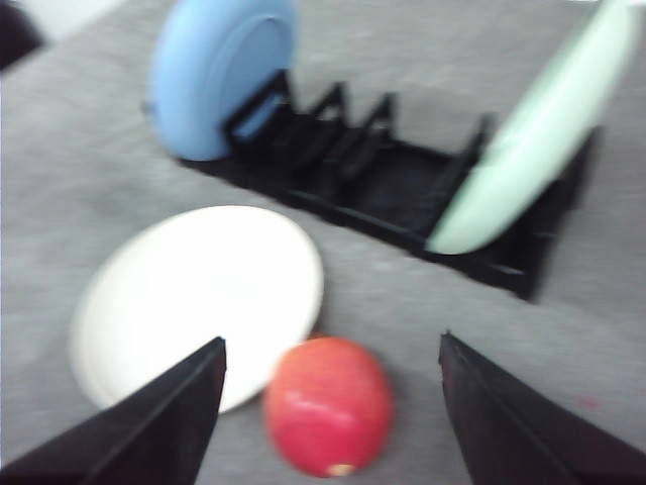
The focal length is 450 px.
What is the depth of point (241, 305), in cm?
38.9
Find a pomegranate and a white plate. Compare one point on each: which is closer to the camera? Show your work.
Pomegranate: at (329, 404), depth ≈ 25.2 cm
White plate: at (191, 304), depth ≈ 39.9 cm
Depths: 25.2 < 39.9
Answer: pomegranate
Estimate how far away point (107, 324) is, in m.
0.389
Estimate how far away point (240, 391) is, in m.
0.326
